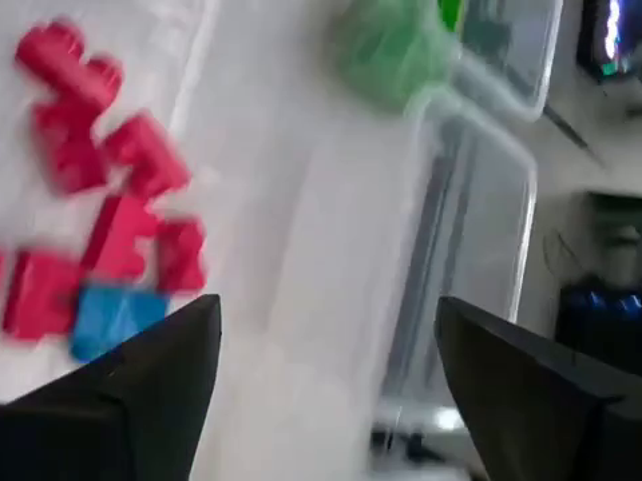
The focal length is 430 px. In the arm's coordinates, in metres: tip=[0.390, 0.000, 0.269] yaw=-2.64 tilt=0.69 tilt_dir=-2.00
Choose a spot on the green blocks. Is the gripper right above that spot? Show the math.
Green blocks: pixel (393, 55)
Going straight down, the gripper lands at: (118, 272)
Offset right in the image ≈ 0.243 m
Offset up in the image ≈ 0.209 m
Image right, in the arm's axes = (cos(yaw), sin(yaw)) = (cos(-2.64), sin(-2.64)) = (-0.877, -0.481)
Image up, in the arm's axes = (-sin(yaw), cos(yaw)) = (0.481, -0.877)
Move = offset right × image right + offset up × image up = 0.243 × (-0.877, -0.481) + 0.209 × (0.481, -0.877) = (-0.113, -0.300) m
Goal = tip + move = (0.390, 0.000) + (-0.113, -0.300) = (0.277, -0.300) m
Distance to move = √((-0.113)² + (-0.300)²) = 0.321 m
Lined up (within 0.02 m)? 0.321 ≥ 0.02, so no
